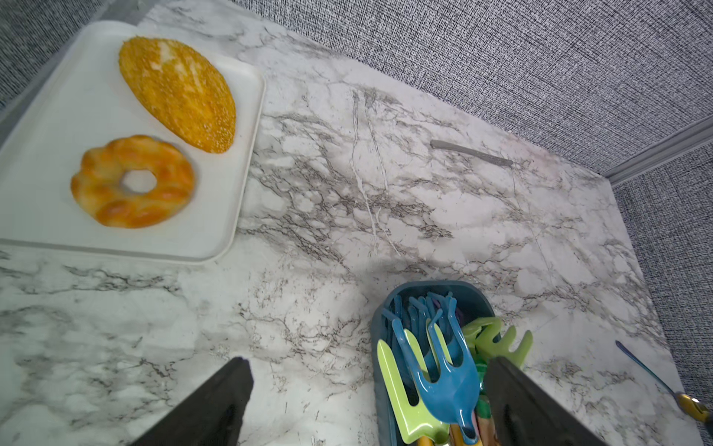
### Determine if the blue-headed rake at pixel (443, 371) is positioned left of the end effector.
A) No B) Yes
A

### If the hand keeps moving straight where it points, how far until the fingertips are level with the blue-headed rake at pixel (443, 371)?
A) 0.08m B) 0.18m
A

